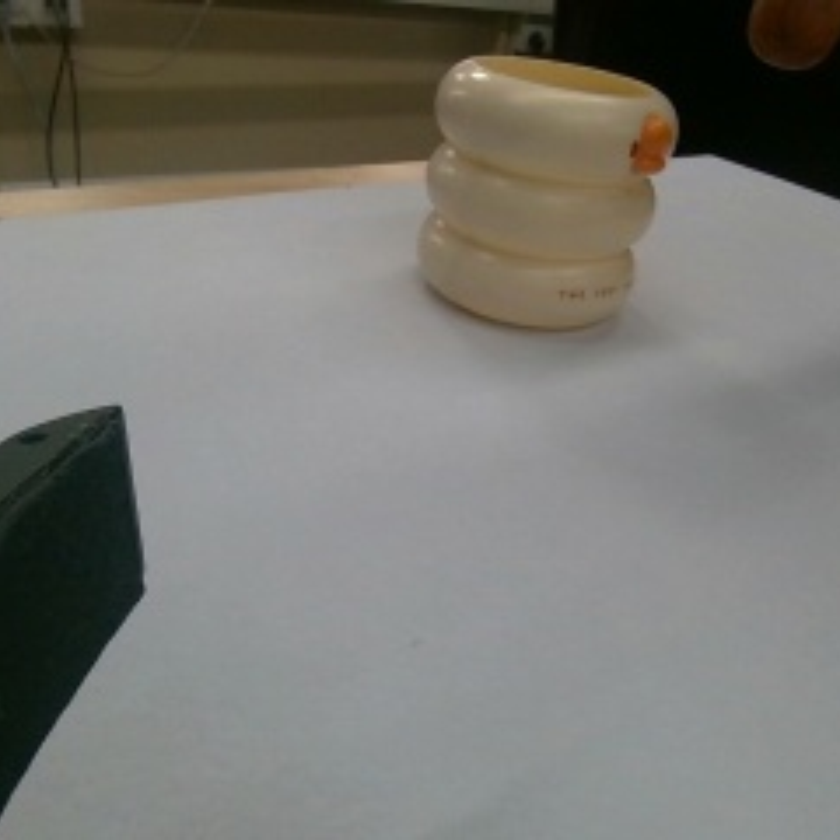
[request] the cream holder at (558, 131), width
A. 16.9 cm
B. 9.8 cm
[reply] B
